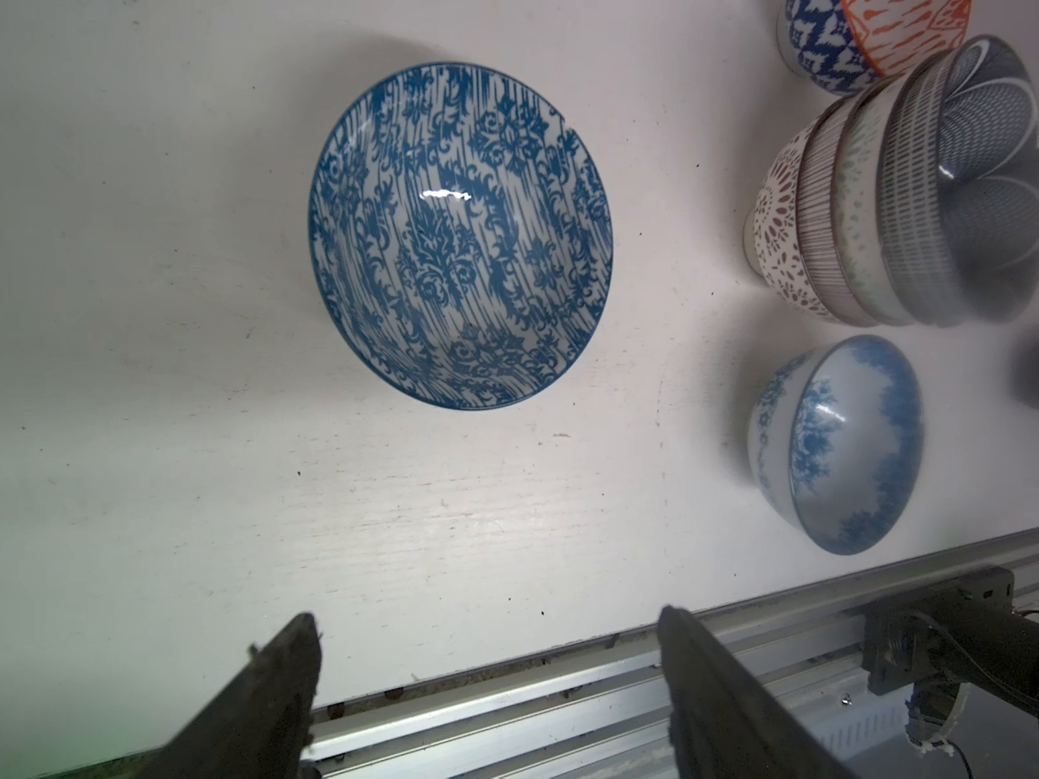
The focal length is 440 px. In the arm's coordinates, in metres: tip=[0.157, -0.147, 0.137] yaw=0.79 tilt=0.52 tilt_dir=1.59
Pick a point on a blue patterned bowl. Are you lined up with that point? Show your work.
Blue patterned bowl: at (461, 219)
Spot straight below the gripper: (398, 468)
Offset right in the picture: about 0.031 m
Offset up in the picture: about 0.111 m
Picture right, in the arm's axes = (cos(yaw), sin(yaw)) = (cos(0.79), sin(0.79)) = (0.704, 0.710)
Picture up, in the arm's axes = (-sin(yaw), cos(yaw)) = (-0.710, 0.704)
Move = offset right * picture right + offset up * picture up = 0.031 * (0.704, 0.710) + 0.111 * (-0.710, 0.704) = (-0.057, 0.100) m
Target = tip + move = (0.157, -0.147) + (-0.057, 0.100) = (0.100, -0.047) m
Distance to move = sqrt((-0.057)^2 + 0.100^2) = 0.115 m
Lined up (within 0.02 m)? 0.115 >= 0.02, so no
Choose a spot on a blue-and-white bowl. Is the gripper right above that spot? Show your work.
Blue-and-white bowl: at (835, 439)
Spot straight below the gripper: (398, 468)
Offset right in the picture: about 0.289 m
Offset up in the picture: about -0.008 m, after correcting for the viewing angle (in raw pixels, the point is above the landing spot)
Picture right, in the arm's axes = (cos(yaw), sin(yaw)) = (cos(0.79), sin(0.79)) = (0.704, 0.710)
Picture up, in the arm's axes = (-sin(yaw), cos(yaw)) = (-0.710, 0.704)
Move = offset right * picture right + offset up * picture up = 0.289 * (0.704, 0.710) + (-0.008) * (-0.710, 0.704) = (0.209, 0.200) m
Target = tip + move = (0.157, -0.147) + (0.209, 0.200) = (0.366, 0.053) m
Distance to move = sqrt(0.209^2 + 0.200^2) = 0.289 m
Lined up (within 0.02 m)? 0.289 >= 0.02, so no
